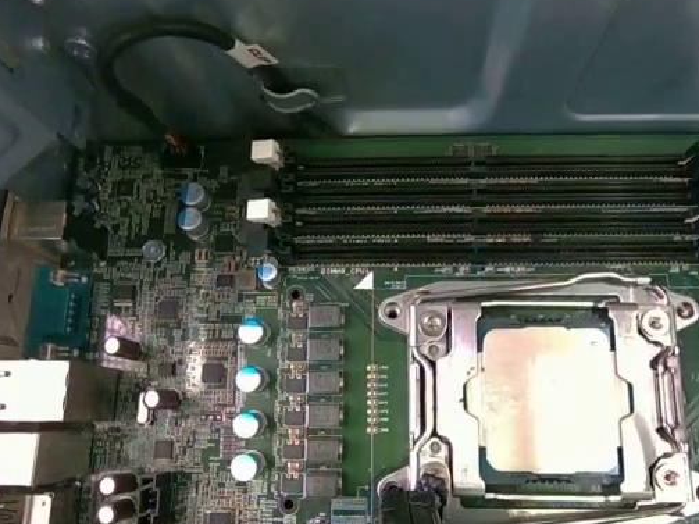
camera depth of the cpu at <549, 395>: 0.161 meters.
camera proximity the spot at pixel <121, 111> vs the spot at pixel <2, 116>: The spot at pixel <2, 116>.
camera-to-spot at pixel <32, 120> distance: 0.145 meters.
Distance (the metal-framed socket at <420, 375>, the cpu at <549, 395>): 0.039 meters.
